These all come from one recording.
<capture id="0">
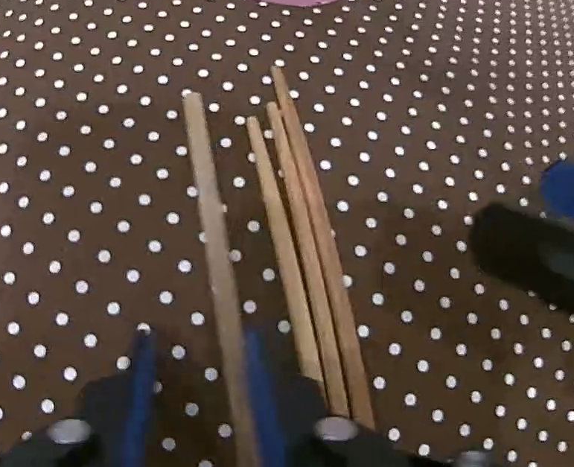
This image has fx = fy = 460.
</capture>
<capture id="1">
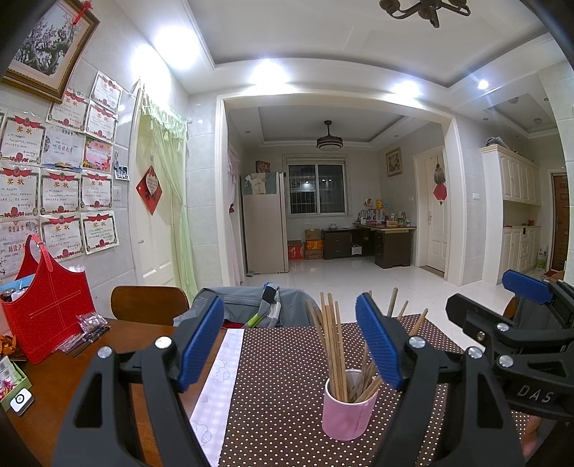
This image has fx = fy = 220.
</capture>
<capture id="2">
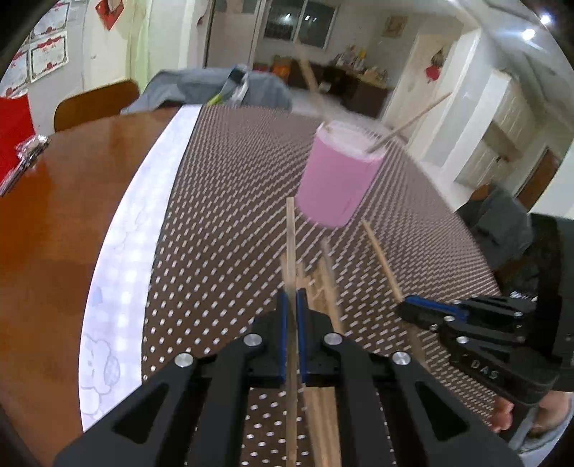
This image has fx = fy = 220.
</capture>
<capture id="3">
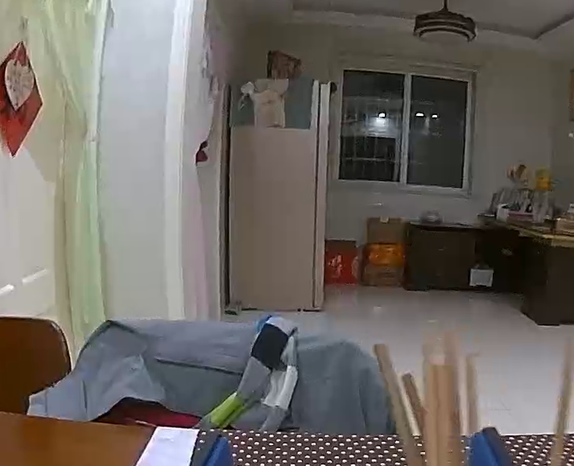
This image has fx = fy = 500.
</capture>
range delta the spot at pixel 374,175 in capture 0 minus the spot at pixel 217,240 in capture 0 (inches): 0.9
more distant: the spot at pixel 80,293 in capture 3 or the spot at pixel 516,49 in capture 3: spot at pixel 516,49 in capture 3
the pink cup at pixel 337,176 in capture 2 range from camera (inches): 9.0
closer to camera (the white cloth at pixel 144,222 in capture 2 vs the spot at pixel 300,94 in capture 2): white cloth at pixel 144,222 in capture 2
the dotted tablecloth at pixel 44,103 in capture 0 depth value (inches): 6.1
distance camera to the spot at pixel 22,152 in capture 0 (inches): 5.7
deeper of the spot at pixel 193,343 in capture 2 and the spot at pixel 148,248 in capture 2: spot at pixel 148,248 in capture 2
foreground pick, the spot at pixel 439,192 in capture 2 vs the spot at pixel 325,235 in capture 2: spot at pixel 325,235 in capture 2
